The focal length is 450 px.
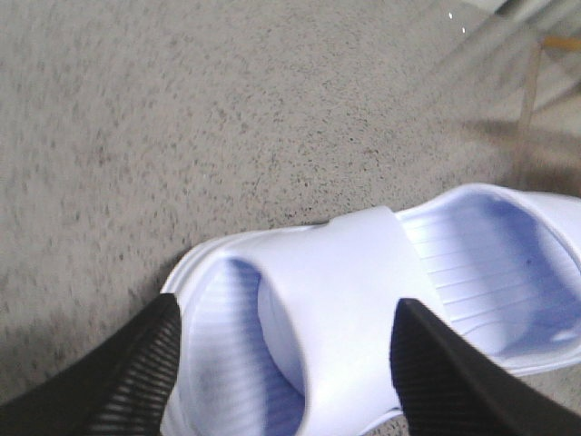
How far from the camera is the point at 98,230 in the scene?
0.639ft

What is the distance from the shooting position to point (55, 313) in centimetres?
17.0

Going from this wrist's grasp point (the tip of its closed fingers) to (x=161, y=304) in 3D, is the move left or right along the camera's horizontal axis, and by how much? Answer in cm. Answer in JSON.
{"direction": "left", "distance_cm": 2.9}

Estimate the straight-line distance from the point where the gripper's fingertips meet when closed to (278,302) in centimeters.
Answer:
5.4

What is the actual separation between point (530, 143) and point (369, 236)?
418 millimetres

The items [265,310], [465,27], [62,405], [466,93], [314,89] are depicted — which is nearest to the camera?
[62,405]

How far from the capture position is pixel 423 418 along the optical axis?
0.309 feet

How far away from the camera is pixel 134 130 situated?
232 mm

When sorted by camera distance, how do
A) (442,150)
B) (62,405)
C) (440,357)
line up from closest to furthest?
(62,405)
(440,357)
(442,150)

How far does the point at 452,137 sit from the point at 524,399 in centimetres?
38.9

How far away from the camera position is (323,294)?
0.176 metres

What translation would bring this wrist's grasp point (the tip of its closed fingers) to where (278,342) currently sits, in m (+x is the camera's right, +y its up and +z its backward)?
(-0.005, -0.022, -0.056)

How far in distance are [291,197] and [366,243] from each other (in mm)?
77

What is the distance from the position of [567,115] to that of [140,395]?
760mm

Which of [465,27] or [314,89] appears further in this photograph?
[465,27]

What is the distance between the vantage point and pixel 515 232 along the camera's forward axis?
256mm

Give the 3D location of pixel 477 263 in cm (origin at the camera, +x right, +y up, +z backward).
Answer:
(10.4, -3.6, -25.3)

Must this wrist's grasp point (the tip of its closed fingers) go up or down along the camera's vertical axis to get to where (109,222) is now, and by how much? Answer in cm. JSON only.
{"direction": "up", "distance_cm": 2.3}

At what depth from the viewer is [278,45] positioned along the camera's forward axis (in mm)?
345

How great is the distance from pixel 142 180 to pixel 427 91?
0.329 meters

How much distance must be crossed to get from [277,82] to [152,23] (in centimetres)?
9.0

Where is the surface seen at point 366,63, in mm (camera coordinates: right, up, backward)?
(69, 125, -411)

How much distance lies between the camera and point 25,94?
208mm

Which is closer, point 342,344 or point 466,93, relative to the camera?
point 342,344

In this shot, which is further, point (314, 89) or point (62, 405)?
point (314, 89)

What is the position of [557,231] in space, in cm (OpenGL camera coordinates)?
(12.9, -1.5, -21.9)

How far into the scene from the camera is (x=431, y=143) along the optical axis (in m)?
0.403
